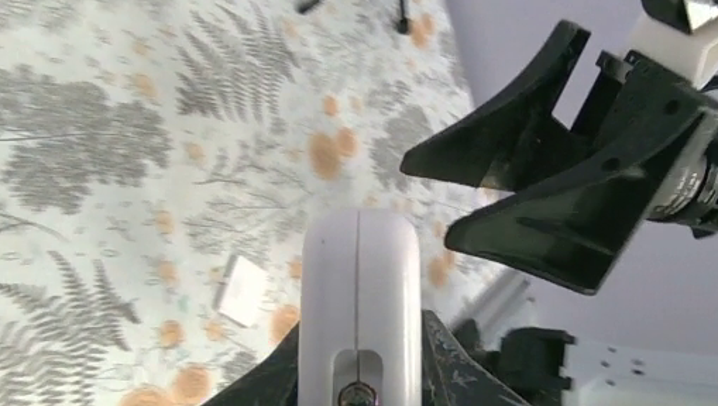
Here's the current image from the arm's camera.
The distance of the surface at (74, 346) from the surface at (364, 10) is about 48 centimetres.
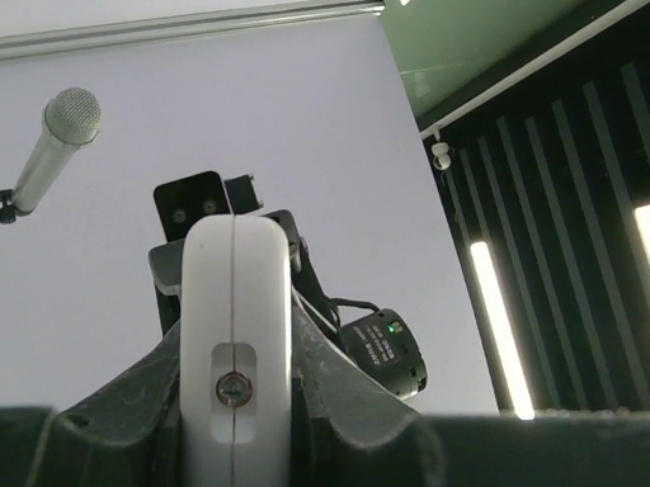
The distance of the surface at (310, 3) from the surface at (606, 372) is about 219 centimetres.
